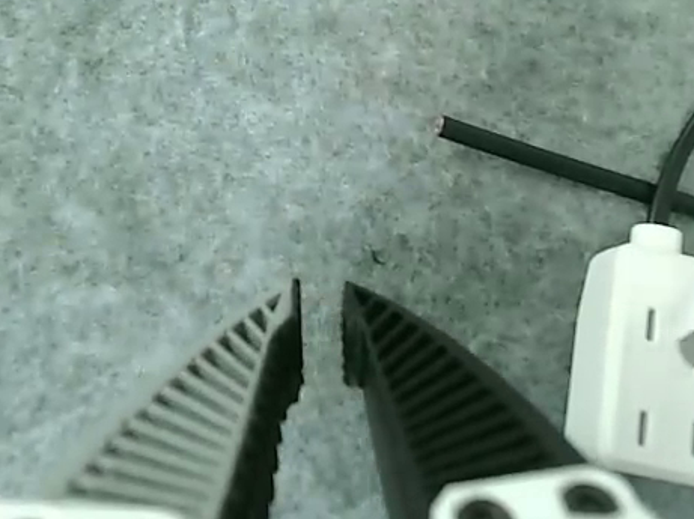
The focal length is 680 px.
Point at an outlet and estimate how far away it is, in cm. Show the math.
Pixel: (652, 417)
Endpoints: (645, 476), (666, 227)
Size in pixels = √((666 − 645)² + (476 − 227)²) = 250 px
True size ≈ 5.5 cm
Distance = focal length × true size ÷ size in pixels = 680 × 5.5 ÷ 250 = 15.0 cm
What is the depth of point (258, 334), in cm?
10.1
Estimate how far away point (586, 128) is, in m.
0.18
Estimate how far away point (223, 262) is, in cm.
16.3
